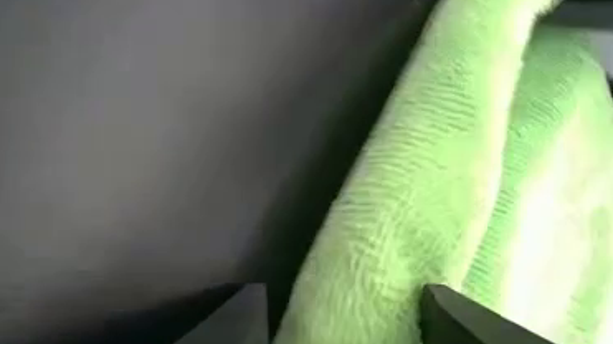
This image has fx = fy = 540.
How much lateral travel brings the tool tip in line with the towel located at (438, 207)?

right 0.021 m

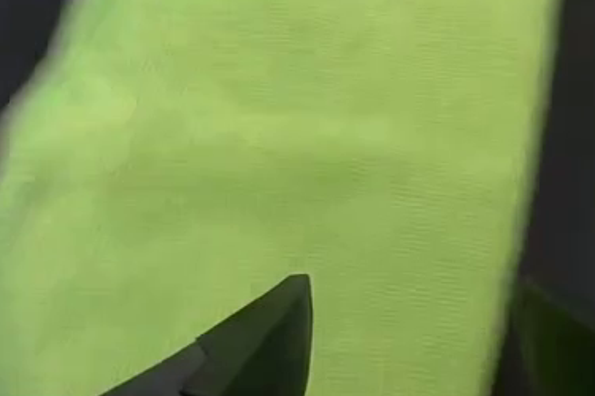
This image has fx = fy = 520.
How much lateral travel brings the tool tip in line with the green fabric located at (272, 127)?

left 0.042 m

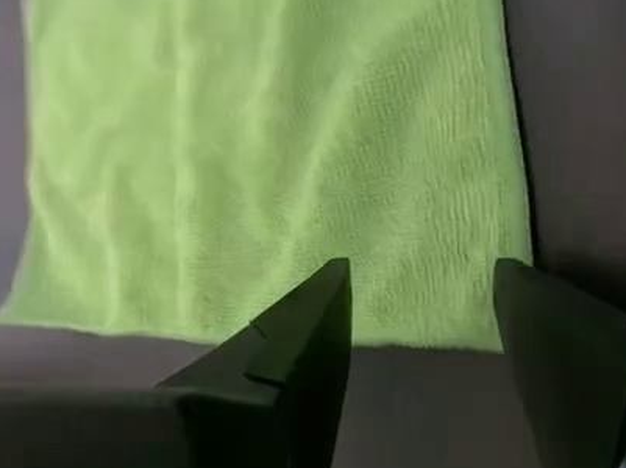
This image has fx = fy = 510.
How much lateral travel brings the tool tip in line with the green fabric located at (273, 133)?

left 0.043 m

